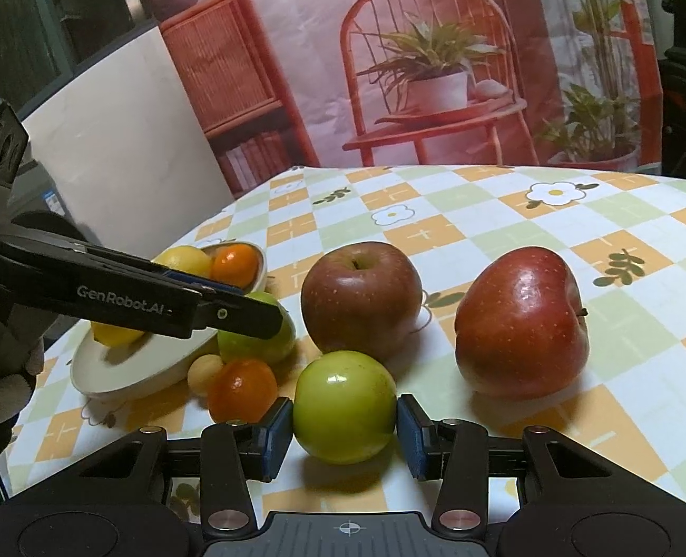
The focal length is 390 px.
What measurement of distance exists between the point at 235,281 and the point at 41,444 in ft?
0.749

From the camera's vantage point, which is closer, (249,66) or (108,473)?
(108,473)

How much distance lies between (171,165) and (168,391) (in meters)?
1.050

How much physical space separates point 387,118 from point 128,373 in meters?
0.754

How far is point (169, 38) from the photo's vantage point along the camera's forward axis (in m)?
0.676

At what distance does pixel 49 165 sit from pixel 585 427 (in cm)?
149.1

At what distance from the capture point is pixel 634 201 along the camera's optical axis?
265 mm

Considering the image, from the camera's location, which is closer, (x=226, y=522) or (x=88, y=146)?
(x=226, y=522)

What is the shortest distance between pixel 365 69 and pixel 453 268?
674 mm

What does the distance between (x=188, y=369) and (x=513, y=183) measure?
329 millimetres

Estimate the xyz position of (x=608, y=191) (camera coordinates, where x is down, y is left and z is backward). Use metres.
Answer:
(-0.084, -0.238, -0.291)

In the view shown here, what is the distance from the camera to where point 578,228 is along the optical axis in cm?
25.7

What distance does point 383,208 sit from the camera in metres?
0.389

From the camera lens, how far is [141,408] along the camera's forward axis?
241 millimetres

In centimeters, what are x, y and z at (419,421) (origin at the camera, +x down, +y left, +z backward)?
(4.1, -2.2, -10.8)

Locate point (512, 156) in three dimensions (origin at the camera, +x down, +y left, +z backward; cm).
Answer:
(-31.3, -42.0, -88.5)

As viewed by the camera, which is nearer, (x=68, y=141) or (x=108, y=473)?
(x=108, y=473)

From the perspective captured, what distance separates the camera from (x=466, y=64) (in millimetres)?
771

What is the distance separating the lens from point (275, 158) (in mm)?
843

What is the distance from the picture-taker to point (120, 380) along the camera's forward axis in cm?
27.0

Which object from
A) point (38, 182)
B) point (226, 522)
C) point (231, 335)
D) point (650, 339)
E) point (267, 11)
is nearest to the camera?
point (226, 522)

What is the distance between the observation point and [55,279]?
10.7 cm

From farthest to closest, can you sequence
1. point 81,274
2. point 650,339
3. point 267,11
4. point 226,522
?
point 267,11
point 650,339
point 81,274
point 226,522
